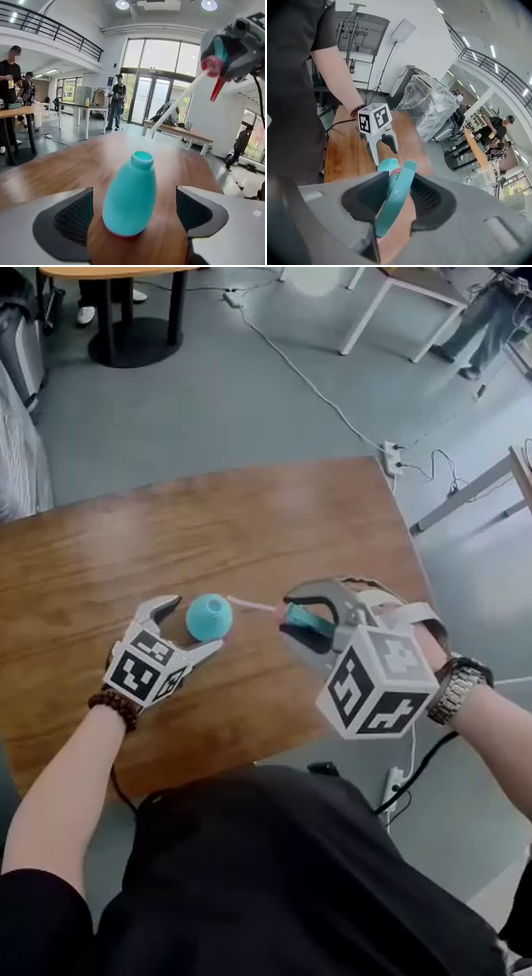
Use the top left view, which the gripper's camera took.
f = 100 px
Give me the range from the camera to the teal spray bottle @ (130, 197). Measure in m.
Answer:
About 0.092 m
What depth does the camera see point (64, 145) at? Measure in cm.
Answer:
About 167.0 cm
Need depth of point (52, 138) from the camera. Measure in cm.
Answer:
About 181.8 cm
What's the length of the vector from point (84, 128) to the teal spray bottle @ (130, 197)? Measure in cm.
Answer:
About 321.3 cm
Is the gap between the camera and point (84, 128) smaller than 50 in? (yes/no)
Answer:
No
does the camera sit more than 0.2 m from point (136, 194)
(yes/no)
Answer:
No
